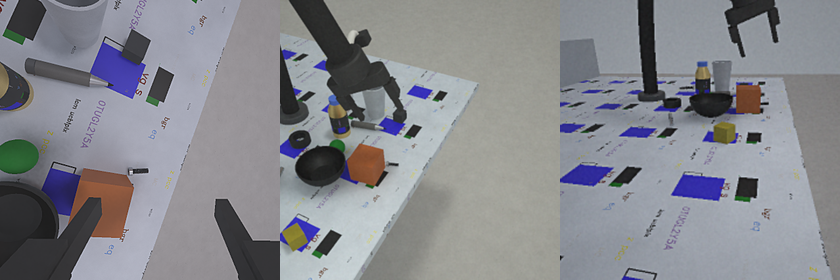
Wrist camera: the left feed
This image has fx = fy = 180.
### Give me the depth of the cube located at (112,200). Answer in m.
Depth: 0.217 m.

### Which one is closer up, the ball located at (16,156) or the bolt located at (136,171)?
Looks like the ball.

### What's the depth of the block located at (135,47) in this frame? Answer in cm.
Depth: 24.2 cm.

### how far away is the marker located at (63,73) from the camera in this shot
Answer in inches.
Around 9.3 in.

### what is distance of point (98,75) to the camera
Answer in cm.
That's 26.2 cm.

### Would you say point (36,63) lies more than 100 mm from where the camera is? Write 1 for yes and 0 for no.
1

